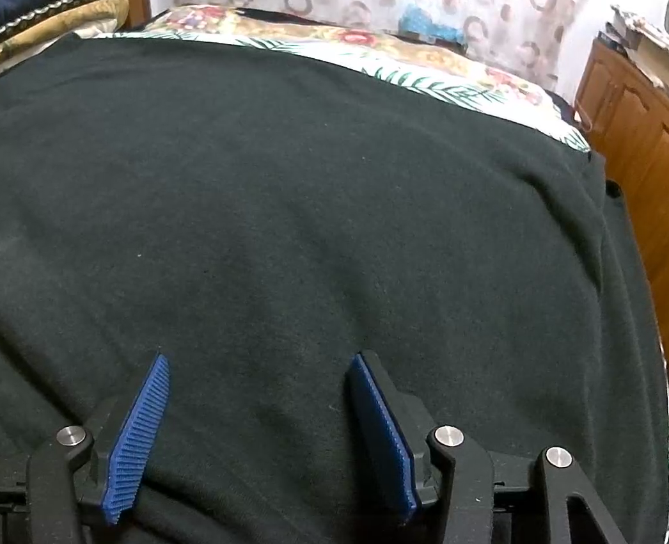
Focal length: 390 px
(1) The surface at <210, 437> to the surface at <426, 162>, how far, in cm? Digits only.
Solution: 16.4
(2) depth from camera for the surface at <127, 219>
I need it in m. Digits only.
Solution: 0.147
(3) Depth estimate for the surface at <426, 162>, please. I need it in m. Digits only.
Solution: 0.197
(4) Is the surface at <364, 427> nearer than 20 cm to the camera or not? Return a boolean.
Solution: true
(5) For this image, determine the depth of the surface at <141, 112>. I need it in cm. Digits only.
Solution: 20.7
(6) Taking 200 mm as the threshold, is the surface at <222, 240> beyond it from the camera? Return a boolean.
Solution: false
